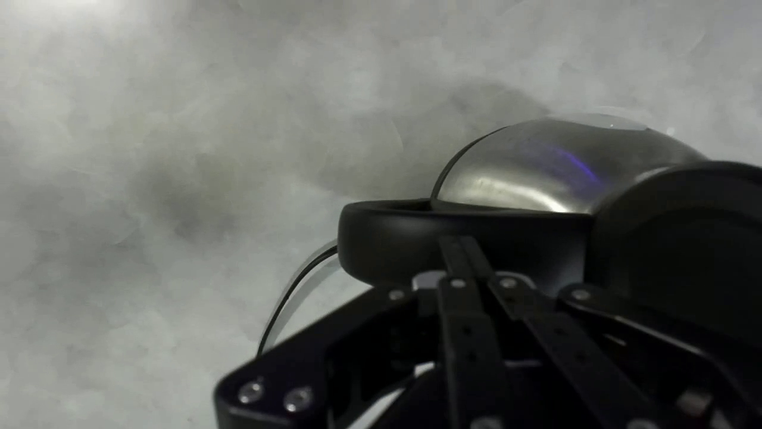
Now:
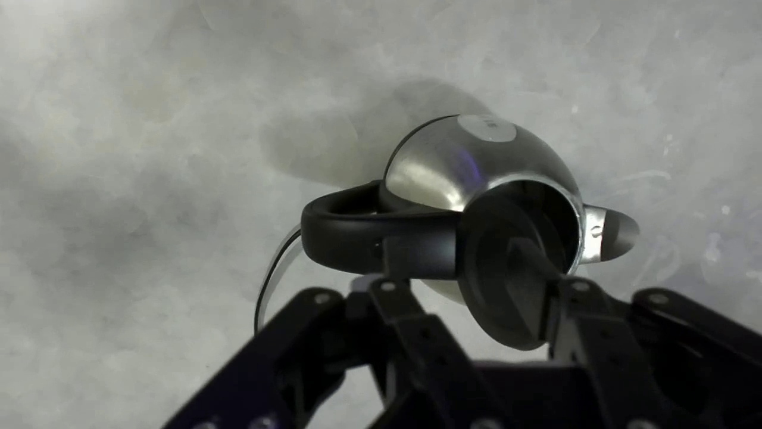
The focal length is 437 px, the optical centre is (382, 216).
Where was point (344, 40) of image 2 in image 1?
[396, 32]
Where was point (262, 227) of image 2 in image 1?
[276, 248]
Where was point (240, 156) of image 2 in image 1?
[259, 160]
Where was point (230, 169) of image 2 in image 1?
[245, 175]
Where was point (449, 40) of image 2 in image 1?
[522, 39]
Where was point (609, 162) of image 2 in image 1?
hidden
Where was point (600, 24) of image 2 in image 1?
[705, 31]
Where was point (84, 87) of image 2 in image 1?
[85, 66]
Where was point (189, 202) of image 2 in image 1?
[192, 211]
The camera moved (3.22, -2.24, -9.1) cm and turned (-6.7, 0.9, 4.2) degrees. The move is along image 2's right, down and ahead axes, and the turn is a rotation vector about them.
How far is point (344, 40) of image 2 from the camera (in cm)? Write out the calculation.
Same point in image 1: (396, 32)
Lens distortion: small
With the camera's turn undone = (396, 32) rotated by (6.7, -0.9, -4.2) degrees = (373, -32)
Shift in y = -32 - 40 = -72 px
Pixels from centre = -32 - 216 = -248 px
Depth = (focal length · move down - pixels from centre · move ahead) / shift = (437 · (-2.24) - (-248) · (-9.1)) / (-72) = (-978.88 - 2256.8) / (-72) = -3235.68 / (-72) = 44.9 cm
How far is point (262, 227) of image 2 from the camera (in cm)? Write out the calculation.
Same point in image 1: (276, 248)
Lens distortion: small
With the camera's turn undone = (276, 248) rotated by (6.7, -0.9, -4.2) degrees = (270, 205)
Shift in y = 205 - 227 = -22 px
Pixels from centre = 205 - 216 = -11 px
Depth = (focal length · move down - pixels from centre · move ahead) / shift = (437 · (-2.24) - (-11) · (-9.1)) / (-22) = (-978.88 - 100.1) / (-22) = -1078.98 / (-22) = 49.0 cm
